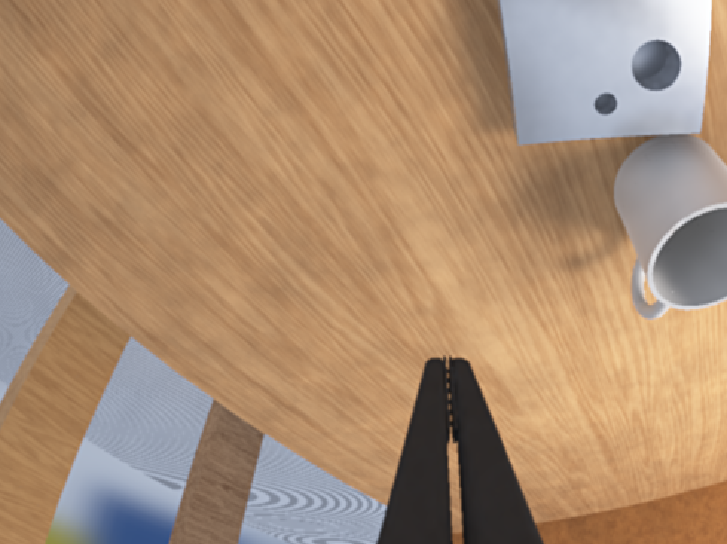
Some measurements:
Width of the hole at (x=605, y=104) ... 0.5 inches
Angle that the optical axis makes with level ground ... 45°
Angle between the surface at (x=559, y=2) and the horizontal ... 0°
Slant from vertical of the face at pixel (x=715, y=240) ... 0°
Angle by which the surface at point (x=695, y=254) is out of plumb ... 0°
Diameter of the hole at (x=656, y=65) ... 1.2 inches
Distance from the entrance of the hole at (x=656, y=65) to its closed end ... 0.8 inches
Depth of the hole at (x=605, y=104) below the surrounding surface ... 0.5 inches
